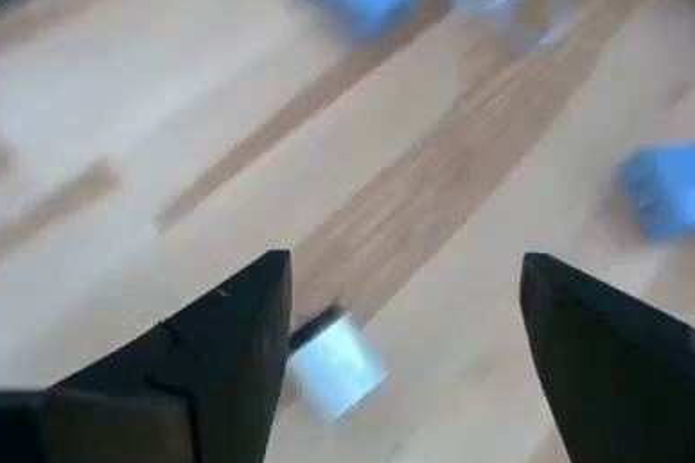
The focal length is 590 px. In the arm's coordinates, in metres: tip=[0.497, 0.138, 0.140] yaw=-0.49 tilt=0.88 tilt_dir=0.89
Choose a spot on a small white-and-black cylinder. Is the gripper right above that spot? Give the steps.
Small white-and-black cylinder: pixel (336, 365)
Where the gripper would land: (306, 382)
Error right in the picture ≈ 0.011 m
Error up in the picture ≈ 0.006 m
Picture right, in the arm's axes = (cos(yaw), sin(yaw)) = (cos(-0.49), sin(-0.49)) = (0.882, -0.471)
Picture up, in the arm's axes = (-sin(yaw), cos(yaw)) = (0.471, 0.882)
Move = error right * picture right + error up * picture up = 0.011 * (0.882, -0.471) + 0.006 * (0.471, 0.882) = (0.013, 0.000) m
New position = tip + move = (0.497, 0.138) + (0.013, 0.000) = (0.510, 0.138) m
Distance to move = sqrt(0.013^2 + 0.000^2) = 0.013 m
Lined up (within 0.02 m)? 0.013 < 0.02, so yes
